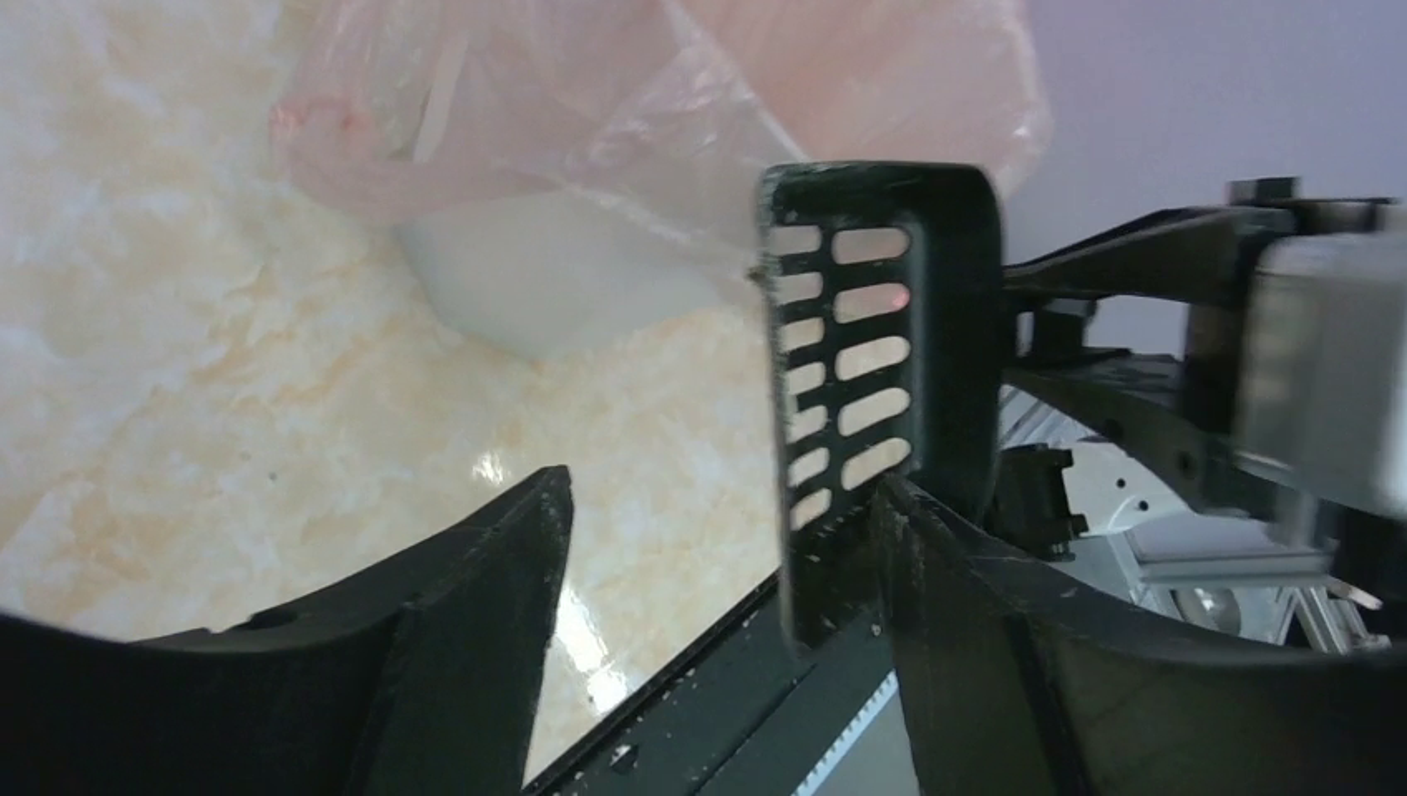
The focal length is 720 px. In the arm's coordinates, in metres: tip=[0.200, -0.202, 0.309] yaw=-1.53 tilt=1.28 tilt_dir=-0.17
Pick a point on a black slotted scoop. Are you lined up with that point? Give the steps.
Black slotted scoop: at (881, 231)
Going straight down, the gripper lands at: (396, 588)
Offset right in the picture ≈ 0.058 m
Offset up in the picture ≈ 0.085 m
Picture right, in the arm's axes = (cos(yaw), sin(yaw)) = (cos(-1.53), sin(-1.53)) = (0.041, -0.999)
Picture up, in the arm's axes = (-sin(yaw), cos(yaw)) = (0.999, 0.041)
Move = offset right · picture right + offset up · picture up = 0.058 · (0.041, -0.999) + 0.085 · (0.999, 0.041) = (0.087, -0.054) m
Target = tip + move = (0.200, -0.202) + (0.087, -0.054) = (0.287, -0.256) m
Distance to move = √(0.087² + (-0.054)²) = 0.102 m
Lined up (within 0.02 m)? 0.102 ≥ 0.02, so no
